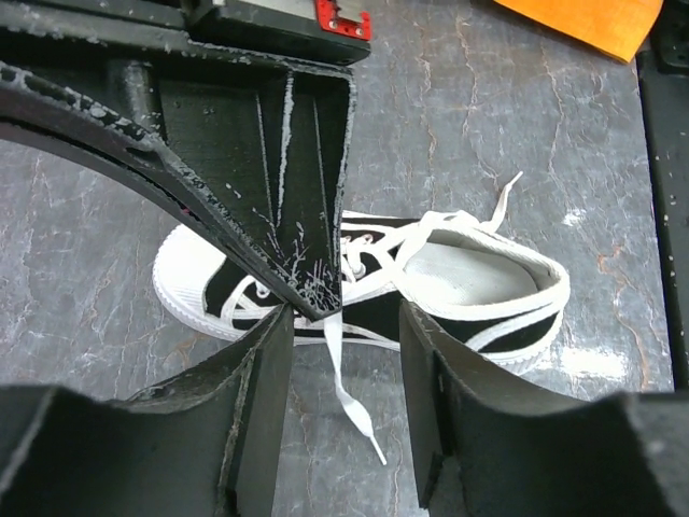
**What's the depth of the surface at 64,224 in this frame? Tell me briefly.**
The surface at 64,224 sits about 0.317 meters away.

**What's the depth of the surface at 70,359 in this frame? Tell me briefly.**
The surface at 70,359 sits about 0.274 meters away.

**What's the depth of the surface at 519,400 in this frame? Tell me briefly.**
The surface at 519,400 sits about 0.072 meters away.

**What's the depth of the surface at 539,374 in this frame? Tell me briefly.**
The surface at 539,374 sits about 0.261 meters away.

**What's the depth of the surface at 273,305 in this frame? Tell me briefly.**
The surface at 273,305 sits about 0.231 meters away.

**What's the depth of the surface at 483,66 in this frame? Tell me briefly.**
The surface at 483,66 sits about 0.368 meters away.

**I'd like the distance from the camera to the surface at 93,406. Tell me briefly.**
The surface at 93,406 sits about 0.039 meters away.

